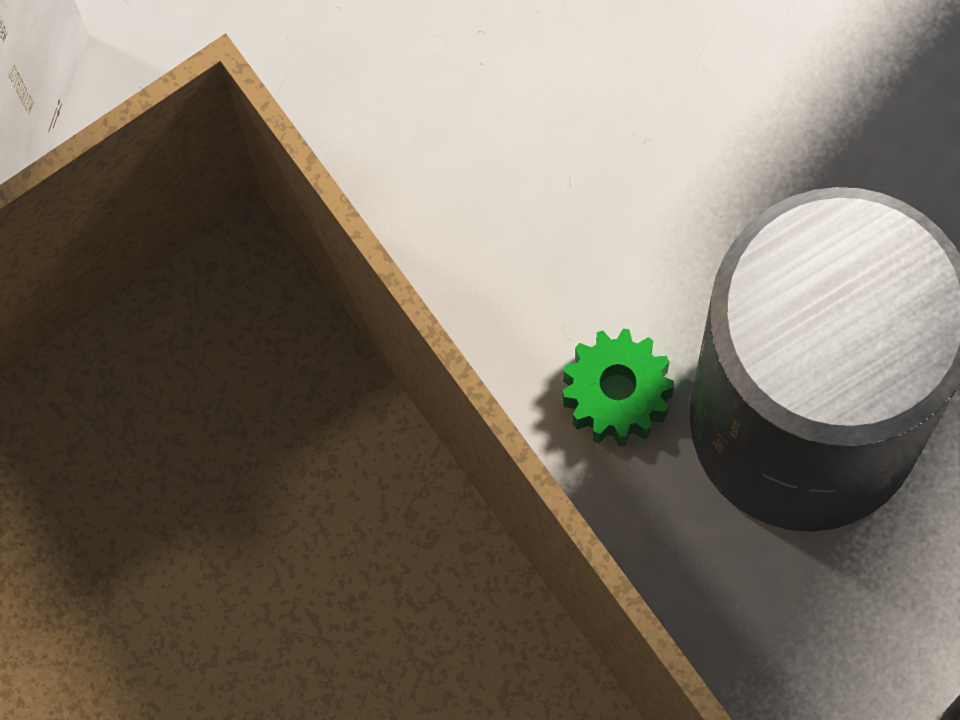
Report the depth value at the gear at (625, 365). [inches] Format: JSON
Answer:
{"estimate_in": 33.8}
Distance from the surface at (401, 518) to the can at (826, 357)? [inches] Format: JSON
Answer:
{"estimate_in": 6.4}
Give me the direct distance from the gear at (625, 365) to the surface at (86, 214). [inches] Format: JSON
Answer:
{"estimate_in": 6.3}
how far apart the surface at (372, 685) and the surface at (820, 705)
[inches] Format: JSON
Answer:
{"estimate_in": 4.9}
